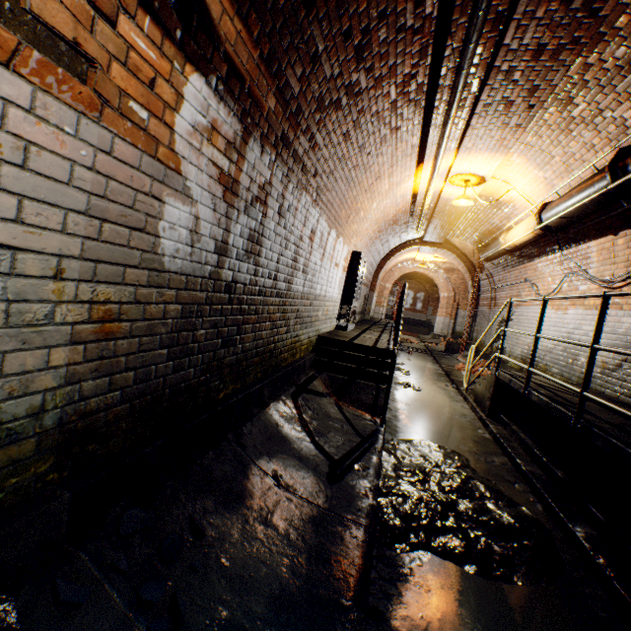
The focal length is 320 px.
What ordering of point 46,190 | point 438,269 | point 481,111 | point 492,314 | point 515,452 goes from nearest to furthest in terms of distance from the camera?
point 46,190
point 515,452
point 481,111
point 492,314
point 438,269

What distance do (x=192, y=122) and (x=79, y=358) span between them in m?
1.38

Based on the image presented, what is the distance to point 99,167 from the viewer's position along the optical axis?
52.3 inches

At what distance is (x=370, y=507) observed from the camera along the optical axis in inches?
101

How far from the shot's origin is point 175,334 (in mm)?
2023

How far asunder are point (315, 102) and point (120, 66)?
2.10 m

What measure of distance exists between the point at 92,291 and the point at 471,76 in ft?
16.2

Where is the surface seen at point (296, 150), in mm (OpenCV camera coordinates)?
(-189, -1624, 3104)

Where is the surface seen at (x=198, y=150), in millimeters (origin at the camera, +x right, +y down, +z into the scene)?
(-692, -978, 1869)

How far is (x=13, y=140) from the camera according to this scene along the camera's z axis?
40.9 inches

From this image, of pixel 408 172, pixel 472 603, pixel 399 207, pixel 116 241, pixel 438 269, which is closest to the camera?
pixel 116 241

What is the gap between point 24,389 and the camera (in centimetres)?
122

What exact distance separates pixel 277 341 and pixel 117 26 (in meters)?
3.03

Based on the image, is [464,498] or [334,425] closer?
[464,498]

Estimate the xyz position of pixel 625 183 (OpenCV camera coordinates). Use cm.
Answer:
(358, -152, 364)

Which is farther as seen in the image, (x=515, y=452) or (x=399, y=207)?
(x=399, y=207)

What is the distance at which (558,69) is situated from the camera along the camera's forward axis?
3.60 meters

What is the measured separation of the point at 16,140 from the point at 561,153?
6.62 meters

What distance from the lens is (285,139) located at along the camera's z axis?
9.32 feet

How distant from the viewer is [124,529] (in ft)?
4.99

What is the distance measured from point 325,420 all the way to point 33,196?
11.5 ft

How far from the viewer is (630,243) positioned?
183 inches

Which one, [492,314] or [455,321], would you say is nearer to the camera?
[492,314]
